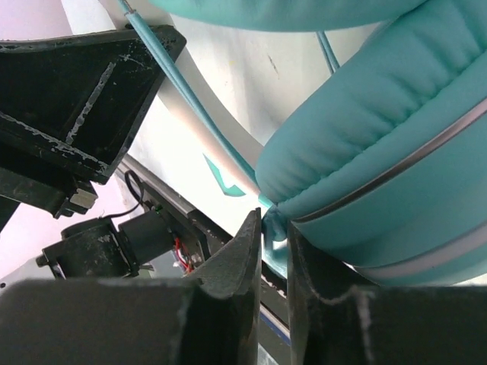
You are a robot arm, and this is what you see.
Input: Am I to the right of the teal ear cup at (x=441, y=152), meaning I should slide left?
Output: No
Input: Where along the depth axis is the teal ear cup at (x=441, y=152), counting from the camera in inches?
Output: 3.0 in
